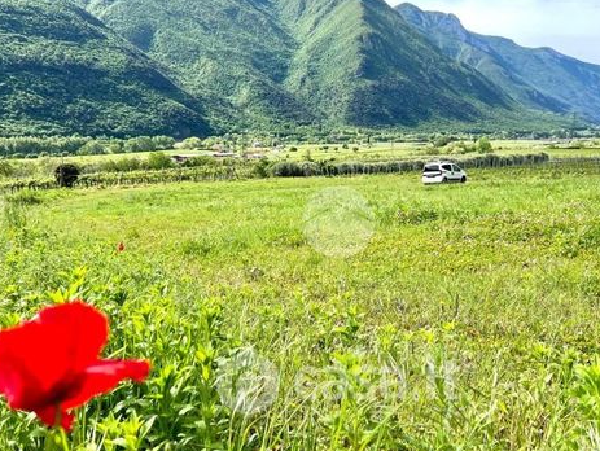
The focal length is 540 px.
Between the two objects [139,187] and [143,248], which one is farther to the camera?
[139,187]

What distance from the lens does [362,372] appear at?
2540 mm

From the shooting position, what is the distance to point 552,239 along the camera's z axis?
10354mm

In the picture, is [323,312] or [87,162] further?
[87,162]

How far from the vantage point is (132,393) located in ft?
8.92

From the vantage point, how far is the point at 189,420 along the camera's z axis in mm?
2420

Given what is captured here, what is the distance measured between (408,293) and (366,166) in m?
55.1

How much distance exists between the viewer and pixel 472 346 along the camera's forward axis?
5040mm

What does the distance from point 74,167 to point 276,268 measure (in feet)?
202

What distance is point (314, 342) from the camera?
4.67 metres

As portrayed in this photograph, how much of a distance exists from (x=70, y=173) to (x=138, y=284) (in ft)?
202

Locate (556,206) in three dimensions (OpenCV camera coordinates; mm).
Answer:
(6860, -501, 14060)

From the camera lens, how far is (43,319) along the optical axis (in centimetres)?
105

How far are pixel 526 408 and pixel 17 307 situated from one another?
10.7ft

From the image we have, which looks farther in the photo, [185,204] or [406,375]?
[185,204]

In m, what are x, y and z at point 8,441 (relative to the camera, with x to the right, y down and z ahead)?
(-1.18, 0.88, 2.31)

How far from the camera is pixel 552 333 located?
536 centimetres

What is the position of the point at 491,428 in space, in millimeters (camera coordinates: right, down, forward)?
(921, 974, 2552)

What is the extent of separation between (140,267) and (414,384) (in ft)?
14.7

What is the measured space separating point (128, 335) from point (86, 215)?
67.7ft

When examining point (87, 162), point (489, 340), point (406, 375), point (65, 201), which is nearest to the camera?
point (406, 375)

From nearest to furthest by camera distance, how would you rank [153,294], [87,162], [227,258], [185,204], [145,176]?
1. [153,294]
2. [227,258]
3. [185,204]
4. [145,176]
5. [87,162]

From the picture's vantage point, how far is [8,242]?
32.0ft
